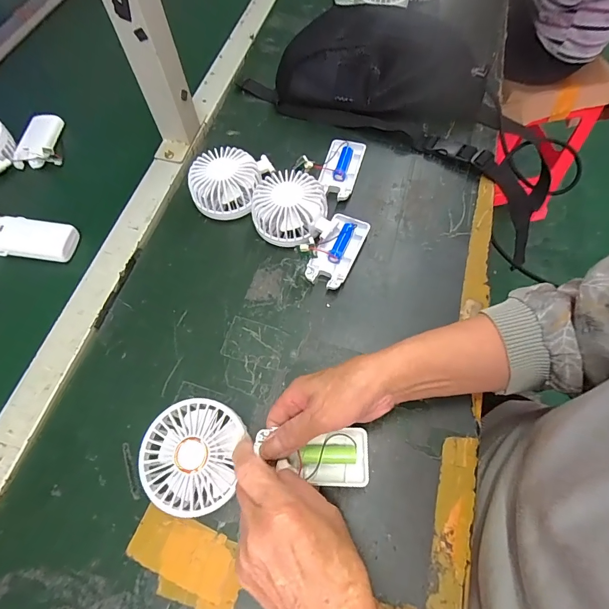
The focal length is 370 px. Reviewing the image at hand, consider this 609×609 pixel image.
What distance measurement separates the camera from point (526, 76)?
88.8 centimetres

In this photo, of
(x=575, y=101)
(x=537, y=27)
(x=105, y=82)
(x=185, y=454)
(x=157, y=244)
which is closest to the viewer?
(x=185, y=454)

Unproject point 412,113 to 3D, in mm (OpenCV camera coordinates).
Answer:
(147, -261, 505)

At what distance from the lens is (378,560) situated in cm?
29.9

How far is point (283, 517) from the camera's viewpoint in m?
0.222

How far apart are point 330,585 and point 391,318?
24.0cm

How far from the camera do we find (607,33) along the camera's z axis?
762 mm

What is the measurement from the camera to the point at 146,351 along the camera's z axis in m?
0.385

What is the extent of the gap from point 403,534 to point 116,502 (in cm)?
24.8

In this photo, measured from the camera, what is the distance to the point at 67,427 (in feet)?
1.162

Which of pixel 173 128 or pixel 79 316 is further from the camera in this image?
pixel 173 128

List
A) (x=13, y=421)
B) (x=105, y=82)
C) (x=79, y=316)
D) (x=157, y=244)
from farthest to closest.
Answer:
(x=105, y=82)
(x=157, y=244)
(x=79, y=316)
(x=13, y=421)

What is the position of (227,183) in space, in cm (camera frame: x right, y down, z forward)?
(-8.9, -14.0, 42.8)

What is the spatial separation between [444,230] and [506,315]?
150mm

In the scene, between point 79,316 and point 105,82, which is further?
point 105,82

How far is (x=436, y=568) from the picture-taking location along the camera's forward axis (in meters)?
0.292

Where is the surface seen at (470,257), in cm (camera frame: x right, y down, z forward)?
(18.7, -5.3, 41.4)

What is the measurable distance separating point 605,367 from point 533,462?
3.76 inches

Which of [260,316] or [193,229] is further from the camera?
[193,229]

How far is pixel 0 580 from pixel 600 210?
1.691 m

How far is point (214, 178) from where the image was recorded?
1.400 ft

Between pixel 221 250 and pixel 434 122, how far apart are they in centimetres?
34.4

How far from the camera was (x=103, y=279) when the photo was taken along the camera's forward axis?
1.360ft
